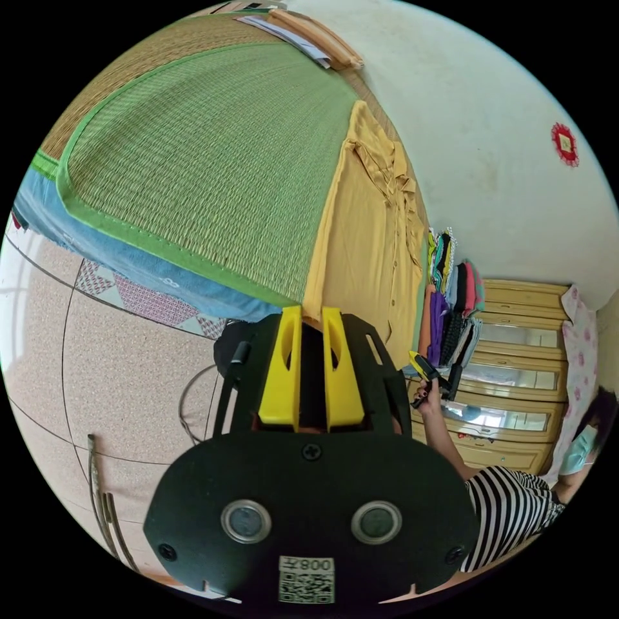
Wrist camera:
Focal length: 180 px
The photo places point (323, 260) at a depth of 23.4 cm.
